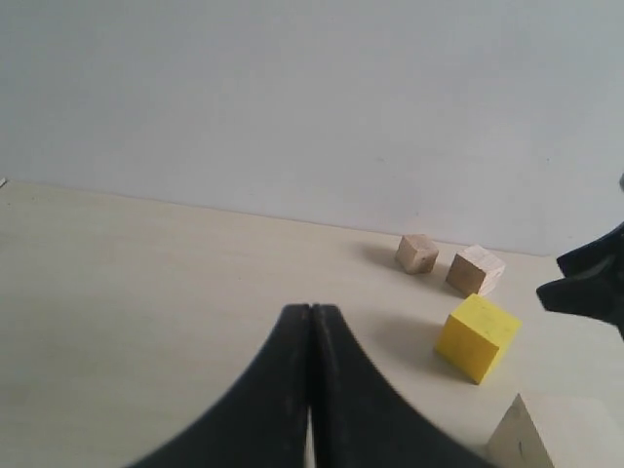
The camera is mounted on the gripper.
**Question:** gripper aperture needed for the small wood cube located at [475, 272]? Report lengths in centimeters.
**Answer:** Maybe 6.8 cm.

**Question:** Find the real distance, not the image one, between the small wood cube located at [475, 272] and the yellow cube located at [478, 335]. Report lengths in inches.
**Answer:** approx 5.7 in

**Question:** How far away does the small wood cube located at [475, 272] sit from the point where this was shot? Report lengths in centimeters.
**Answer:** Estimated at 64.0 cm.

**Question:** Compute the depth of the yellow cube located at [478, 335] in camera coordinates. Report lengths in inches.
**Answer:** I'd estimate 20.1 in.

